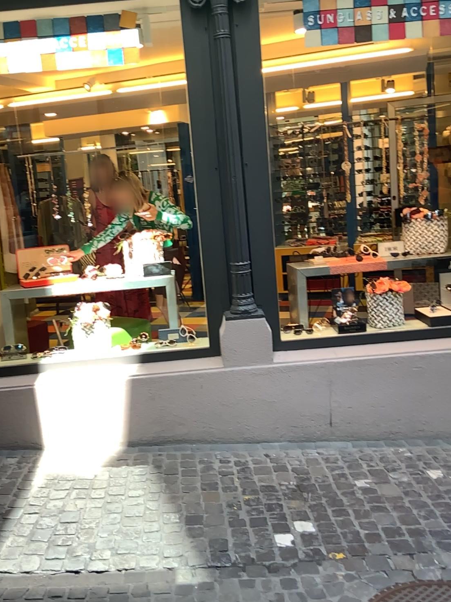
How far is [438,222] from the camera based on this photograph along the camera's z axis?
15.4 ft

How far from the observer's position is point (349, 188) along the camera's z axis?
455cm

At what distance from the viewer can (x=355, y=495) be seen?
341cm

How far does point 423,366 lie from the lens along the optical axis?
403 cm

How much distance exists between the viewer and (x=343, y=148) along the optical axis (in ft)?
14.8

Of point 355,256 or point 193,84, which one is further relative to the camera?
point 355,256

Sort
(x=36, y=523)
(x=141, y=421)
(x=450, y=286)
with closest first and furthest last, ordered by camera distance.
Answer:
(x=36, y=523)
(x=141, y=421)
(x=450, y=286)

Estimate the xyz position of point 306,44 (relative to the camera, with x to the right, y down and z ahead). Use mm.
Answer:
(481, -1515, 3817)

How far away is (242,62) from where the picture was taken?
3677 mm

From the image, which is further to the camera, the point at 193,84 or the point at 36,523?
the point at 193,84

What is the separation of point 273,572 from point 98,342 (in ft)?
6.13

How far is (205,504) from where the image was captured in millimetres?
3334

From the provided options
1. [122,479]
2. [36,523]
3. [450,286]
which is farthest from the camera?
[450,286]

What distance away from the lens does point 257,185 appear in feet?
12.8

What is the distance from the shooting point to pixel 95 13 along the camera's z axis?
144 inches

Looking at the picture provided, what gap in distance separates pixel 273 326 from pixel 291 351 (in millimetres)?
189

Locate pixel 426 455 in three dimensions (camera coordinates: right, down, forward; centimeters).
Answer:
(116, 89, 385)

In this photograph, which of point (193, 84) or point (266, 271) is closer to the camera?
point (193, 84)

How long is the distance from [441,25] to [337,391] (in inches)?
88.4

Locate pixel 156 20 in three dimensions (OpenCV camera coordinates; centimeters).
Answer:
(-40, -165, 375)

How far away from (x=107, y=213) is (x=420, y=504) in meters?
2.82

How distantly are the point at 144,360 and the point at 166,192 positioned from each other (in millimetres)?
1277

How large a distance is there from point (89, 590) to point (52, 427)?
1431 mm
